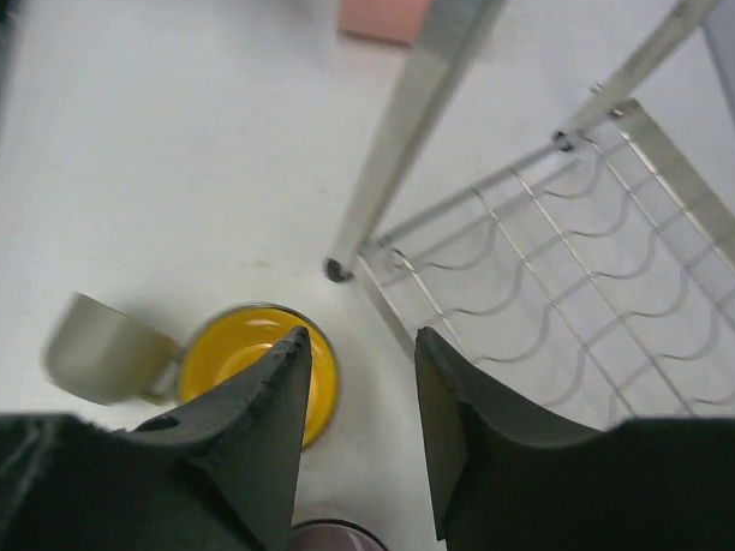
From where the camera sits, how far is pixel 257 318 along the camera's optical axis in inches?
10.93

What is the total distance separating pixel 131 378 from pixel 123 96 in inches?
9.76

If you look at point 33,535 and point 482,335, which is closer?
point 33,535

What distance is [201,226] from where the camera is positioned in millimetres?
368

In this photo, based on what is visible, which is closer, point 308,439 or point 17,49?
point 308,439

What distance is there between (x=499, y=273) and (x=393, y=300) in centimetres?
9.7

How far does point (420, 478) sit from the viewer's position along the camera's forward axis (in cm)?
33.5

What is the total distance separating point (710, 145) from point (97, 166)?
58.8cm

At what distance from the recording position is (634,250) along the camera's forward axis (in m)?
0.43

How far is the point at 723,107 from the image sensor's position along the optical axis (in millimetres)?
510

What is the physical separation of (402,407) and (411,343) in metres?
0.07

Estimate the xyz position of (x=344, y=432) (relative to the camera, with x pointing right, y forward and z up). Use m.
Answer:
(-0.017, 0.336, -0.114)

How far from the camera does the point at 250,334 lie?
294 millimetres

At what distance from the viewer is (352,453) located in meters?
0.33

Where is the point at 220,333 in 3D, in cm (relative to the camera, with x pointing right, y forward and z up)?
(-8.6, 27.4, -3.4)

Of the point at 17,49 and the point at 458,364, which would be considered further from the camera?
the point at 17,49

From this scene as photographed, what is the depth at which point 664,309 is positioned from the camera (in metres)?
0.41

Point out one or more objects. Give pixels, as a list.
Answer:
- yellow mug [223, 367]
